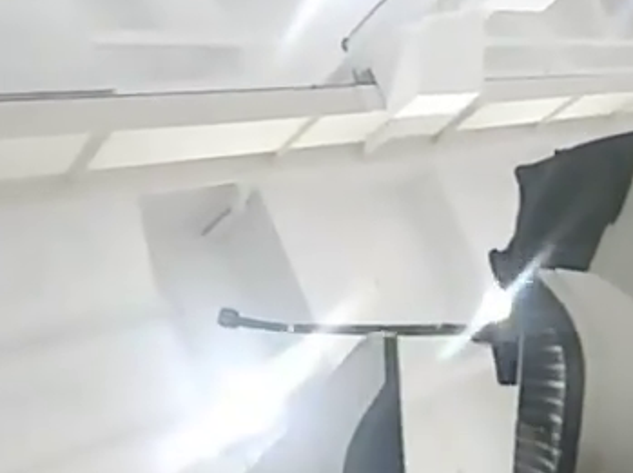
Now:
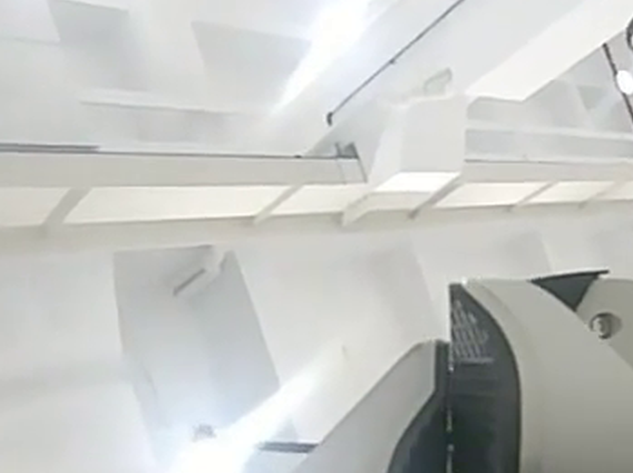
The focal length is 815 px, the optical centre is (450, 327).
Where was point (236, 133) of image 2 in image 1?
[251, 66]
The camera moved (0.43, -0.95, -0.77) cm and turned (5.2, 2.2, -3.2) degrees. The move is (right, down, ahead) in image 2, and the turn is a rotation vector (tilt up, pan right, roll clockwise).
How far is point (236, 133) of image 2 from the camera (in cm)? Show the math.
In image 1: (251, 66)
Lens distortion: small
Without the rotation = (251, 66) rotated by (-5.2, -2.2, 3.2) degrees = (236, 132)
Shift in y = 132 - 133 = -1 px, too small to triangulate
Depth ≈ 590.0 cm
